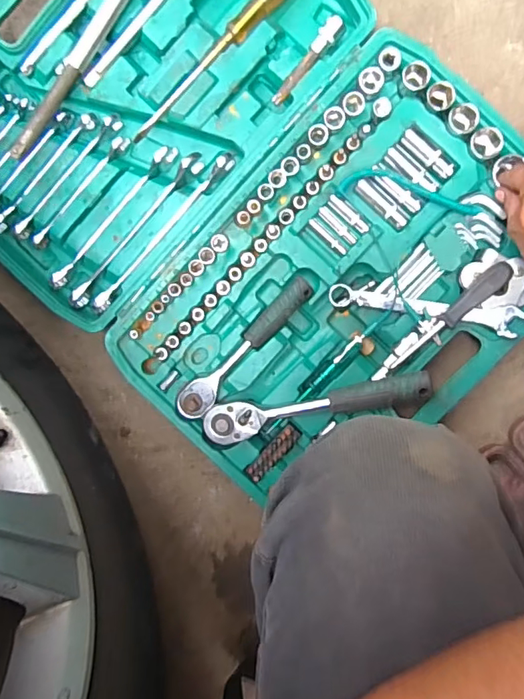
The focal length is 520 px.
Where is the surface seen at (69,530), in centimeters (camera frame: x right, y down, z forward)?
(-17.7, 16.6, 47.4)

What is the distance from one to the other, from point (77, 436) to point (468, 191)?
0.48 meters

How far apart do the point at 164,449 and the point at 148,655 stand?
223mm

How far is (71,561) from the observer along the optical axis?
45.4cm

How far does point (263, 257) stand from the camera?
553 mm

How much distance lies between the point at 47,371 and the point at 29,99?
0.31 meters

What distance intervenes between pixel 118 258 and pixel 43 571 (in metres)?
0.32

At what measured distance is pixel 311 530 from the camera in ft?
0.97

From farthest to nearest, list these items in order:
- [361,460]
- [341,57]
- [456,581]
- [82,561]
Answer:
1. [341,57]
2. [82,561]
3. [361,460]
4. [456,581]

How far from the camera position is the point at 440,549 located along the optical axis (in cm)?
26.5

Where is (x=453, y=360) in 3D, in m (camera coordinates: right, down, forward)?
(0.210, 0.012, 0.564)

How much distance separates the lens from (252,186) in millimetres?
537

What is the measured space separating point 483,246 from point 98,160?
42.2 cm

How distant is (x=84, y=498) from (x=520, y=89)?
0.63 metres

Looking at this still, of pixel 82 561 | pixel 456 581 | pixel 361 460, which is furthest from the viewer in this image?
pixel 82 561

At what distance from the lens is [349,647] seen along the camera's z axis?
266mm

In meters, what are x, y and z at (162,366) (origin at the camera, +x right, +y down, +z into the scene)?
(-0.111, 0.019, 0.574)

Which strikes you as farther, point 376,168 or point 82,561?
point 376,168

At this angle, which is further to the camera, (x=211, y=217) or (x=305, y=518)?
(x=211, y=217)

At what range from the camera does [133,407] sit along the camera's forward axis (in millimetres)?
613

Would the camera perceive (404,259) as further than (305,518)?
Yes

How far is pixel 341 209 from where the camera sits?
21.05 inches

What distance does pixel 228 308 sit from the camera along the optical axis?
0.56 meters
